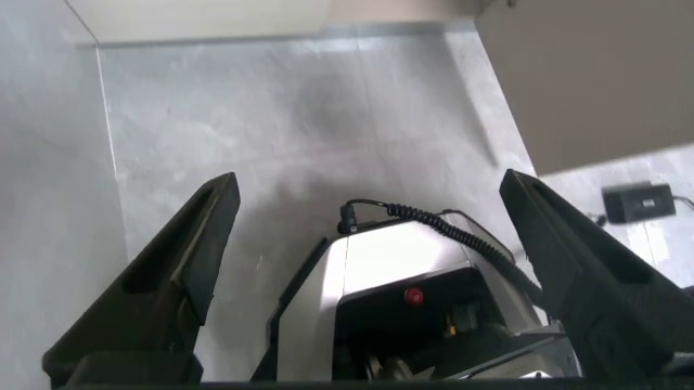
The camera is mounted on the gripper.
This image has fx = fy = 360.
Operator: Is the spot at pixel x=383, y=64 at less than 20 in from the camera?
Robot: nope
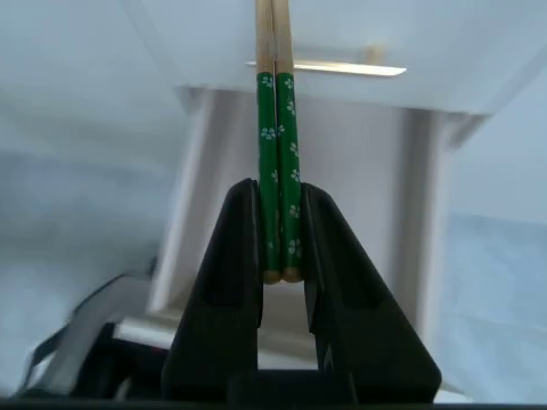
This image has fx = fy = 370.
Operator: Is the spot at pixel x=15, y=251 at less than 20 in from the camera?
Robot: nope
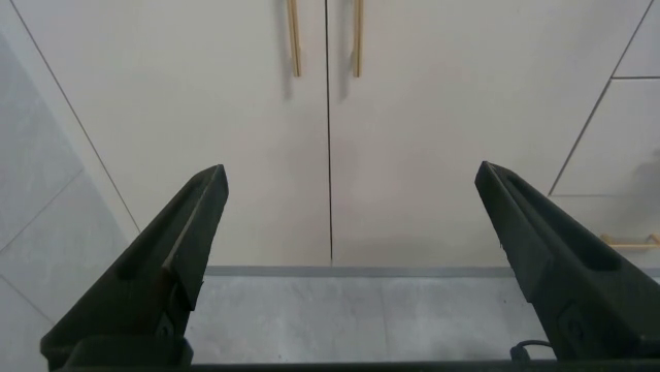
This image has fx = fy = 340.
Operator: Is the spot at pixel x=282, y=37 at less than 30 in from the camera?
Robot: yep
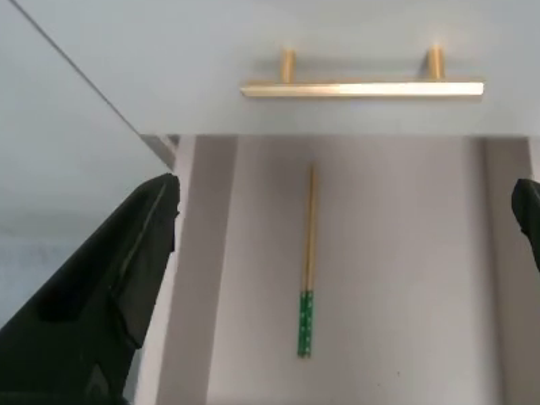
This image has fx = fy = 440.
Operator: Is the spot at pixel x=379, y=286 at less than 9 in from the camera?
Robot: nope
